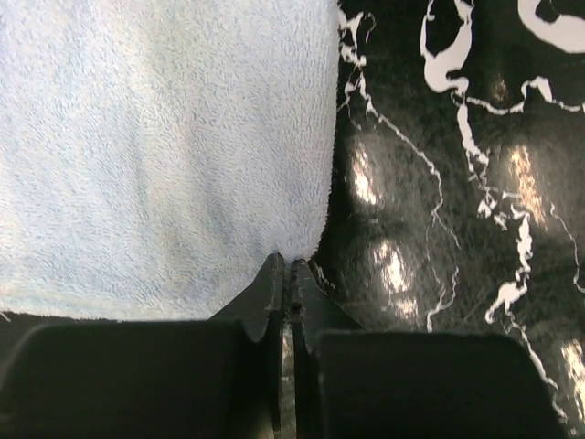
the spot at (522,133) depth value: 6 in
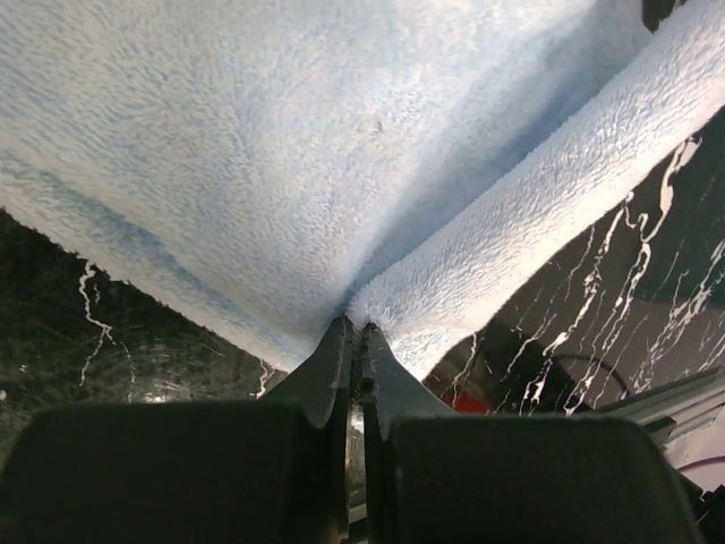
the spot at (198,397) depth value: 6 in
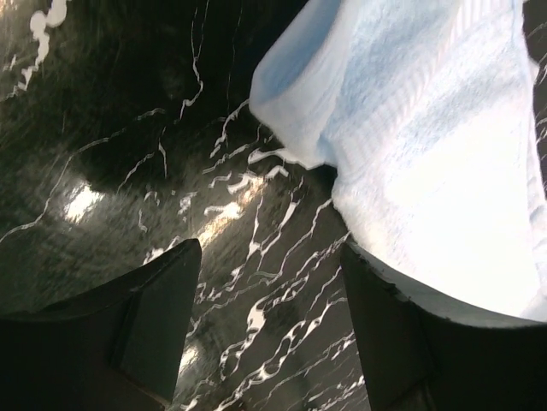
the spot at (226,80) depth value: 6 in
